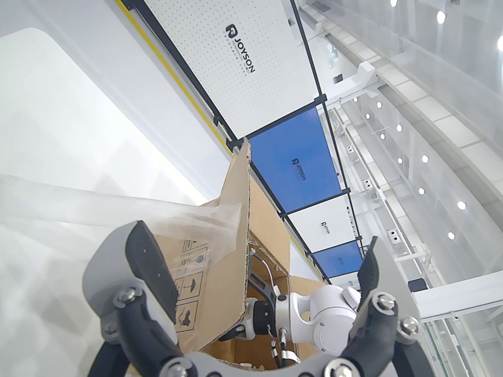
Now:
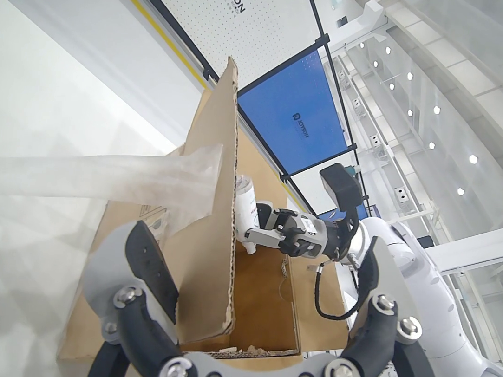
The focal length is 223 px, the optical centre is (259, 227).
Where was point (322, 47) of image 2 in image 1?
[320, 104]
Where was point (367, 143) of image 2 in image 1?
[360, 186]
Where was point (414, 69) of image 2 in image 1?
[403, 122]
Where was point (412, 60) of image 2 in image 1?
[401, 114]
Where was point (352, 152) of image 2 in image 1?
[345, 195]
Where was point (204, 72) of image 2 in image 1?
[214, 119]
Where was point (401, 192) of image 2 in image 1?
[394, 234]
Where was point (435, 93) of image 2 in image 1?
[423, 144]
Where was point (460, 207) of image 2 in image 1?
[452, 251]
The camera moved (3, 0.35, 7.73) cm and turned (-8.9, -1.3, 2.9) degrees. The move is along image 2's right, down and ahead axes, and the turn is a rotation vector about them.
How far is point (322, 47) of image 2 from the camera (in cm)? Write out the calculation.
Match in image 1: (320, 104)
Lens distortion: too large to triangulate
Depth ≈ 195.6 cm
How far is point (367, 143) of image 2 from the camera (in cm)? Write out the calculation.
Match in image 1: (360, 186)
Lens distortion: small
With the camera's turn undone = (360, 186) rotated by (8.9, 1.3, -2.9) degrees = (368, 143)
Shift in x = 368 - 367 = 1 px, too small to triangulate
Depth ≈ 599.7 cm
